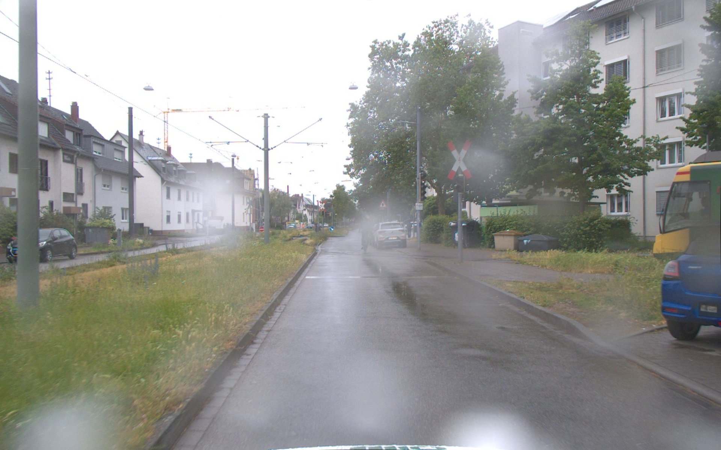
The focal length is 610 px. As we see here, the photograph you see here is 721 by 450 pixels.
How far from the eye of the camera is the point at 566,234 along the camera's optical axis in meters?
27.1

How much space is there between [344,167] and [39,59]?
53.1 meters

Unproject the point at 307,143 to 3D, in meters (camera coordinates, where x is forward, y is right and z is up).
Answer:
(33.95, -3.29, 4.16)

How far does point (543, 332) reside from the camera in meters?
8.63

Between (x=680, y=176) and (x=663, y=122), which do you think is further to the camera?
(x=663, y=122)

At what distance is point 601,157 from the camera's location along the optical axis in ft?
91.7

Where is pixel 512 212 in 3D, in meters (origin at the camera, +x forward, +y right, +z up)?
(32.52, 7.80, 0.46)

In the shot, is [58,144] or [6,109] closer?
[6,109]

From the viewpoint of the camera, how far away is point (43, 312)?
27.4 feet

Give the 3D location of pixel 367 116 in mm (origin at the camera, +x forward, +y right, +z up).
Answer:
(59104, 105, 9777)

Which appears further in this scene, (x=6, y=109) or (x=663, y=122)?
(x=6, y=109)

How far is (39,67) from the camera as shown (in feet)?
29.2

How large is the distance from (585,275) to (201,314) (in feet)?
35.4

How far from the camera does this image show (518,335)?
842 centimetres

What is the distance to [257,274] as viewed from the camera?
1375 cm

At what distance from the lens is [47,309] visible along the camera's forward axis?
8.21 m

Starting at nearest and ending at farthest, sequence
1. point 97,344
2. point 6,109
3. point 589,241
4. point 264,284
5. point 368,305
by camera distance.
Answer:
point 97,344 < point 368,305 < point 264,284 < point 589,241 < point 6,109

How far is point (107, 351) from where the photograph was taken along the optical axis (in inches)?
229

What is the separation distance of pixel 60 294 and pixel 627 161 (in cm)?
2577

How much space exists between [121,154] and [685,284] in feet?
197

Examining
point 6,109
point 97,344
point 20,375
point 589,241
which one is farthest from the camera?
point 6,109

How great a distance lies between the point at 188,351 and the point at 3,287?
11.3 meters

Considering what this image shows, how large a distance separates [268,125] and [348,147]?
90.6 feet
